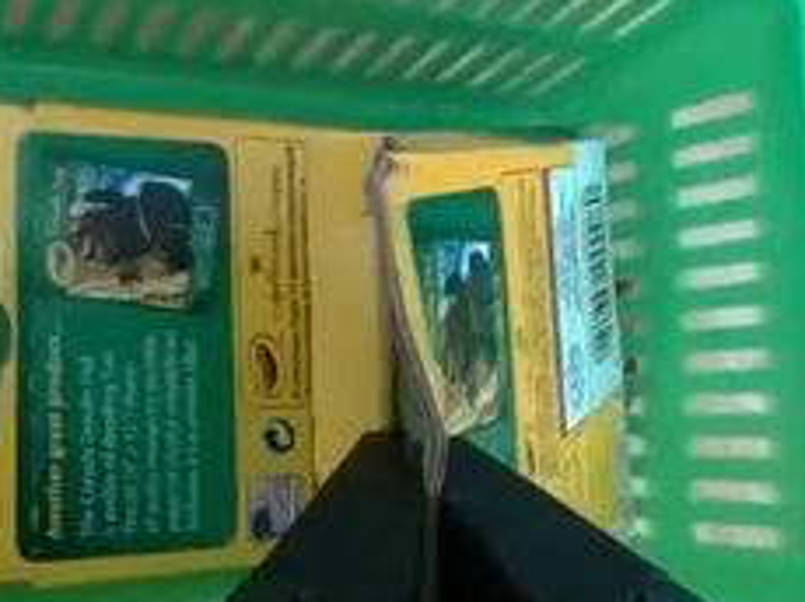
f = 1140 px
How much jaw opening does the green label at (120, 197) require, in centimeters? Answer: 3.0
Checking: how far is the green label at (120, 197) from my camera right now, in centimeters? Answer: 16.1
